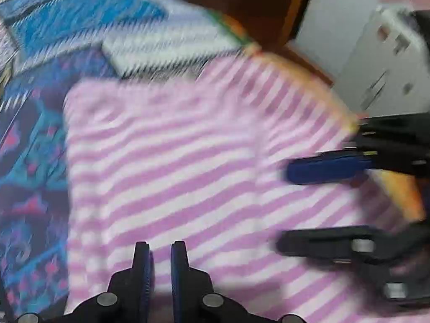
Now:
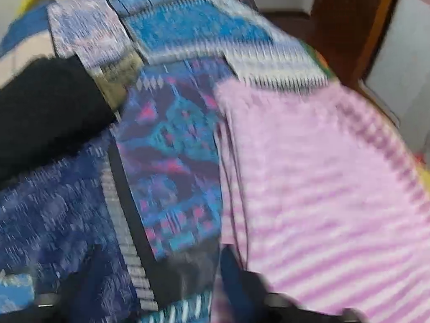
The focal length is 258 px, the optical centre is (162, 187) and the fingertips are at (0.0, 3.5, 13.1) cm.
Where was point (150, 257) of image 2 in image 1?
out of view
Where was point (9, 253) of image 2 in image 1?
out of view
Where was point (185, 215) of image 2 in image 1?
[38, 274]
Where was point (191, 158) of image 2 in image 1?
[52, 190]
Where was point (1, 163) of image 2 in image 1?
out of view
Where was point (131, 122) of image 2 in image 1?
out of view
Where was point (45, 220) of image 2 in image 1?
out of view
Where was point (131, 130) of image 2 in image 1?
out of view
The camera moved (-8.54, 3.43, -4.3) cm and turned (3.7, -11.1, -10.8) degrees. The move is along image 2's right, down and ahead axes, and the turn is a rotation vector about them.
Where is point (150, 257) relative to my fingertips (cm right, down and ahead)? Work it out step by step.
In image 1: out of view, so can't triangulate
Depth ≈ 20.4 cm
Right of the camera ≈ -1.0 cm
Down from the camera ≈ 5.7 cm
Offset = (right, down, depth) − fingertips = (-1.0, 5.7, 20.4) − (0.0, 3.5, 13.1) = (-1.0, 2.2, 7.3) cm
Would the fingertips close on that exact spot? no
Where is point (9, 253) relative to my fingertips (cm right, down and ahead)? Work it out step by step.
In image 1: out of view, so can't triangulate
Depth ≈ 23.5 cm
Right of the camera ≈ -16.5 cm
Down from the camera ≈ 7.1 cm
Offset = (right, down, depth) − fingertips = (-16.5, 7.1, 23.5) − (0.0, 3.5, 13.1) = (-16.5, 3.6, 10.4) cm
Would the fingertips close on that exact spot? no
